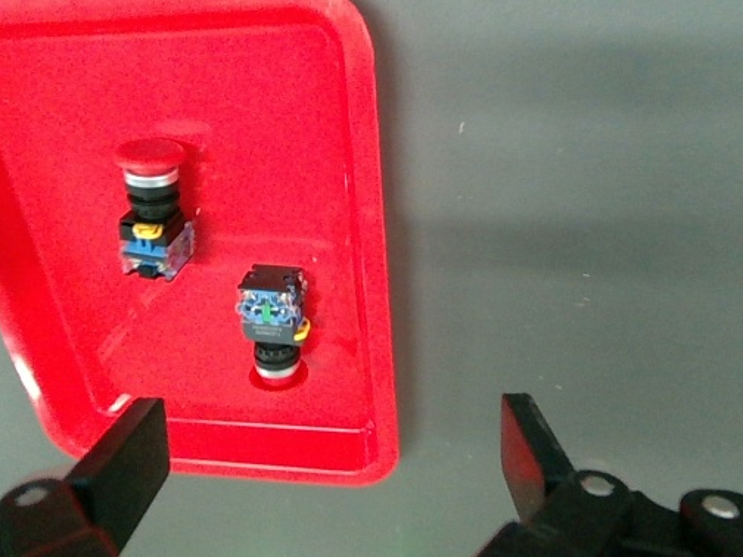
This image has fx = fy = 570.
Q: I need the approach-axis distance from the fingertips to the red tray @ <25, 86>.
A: Around 17.7 cm to go.
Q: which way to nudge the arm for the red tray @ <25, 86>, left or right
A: For the red tray @ <25, 86>, it's left.
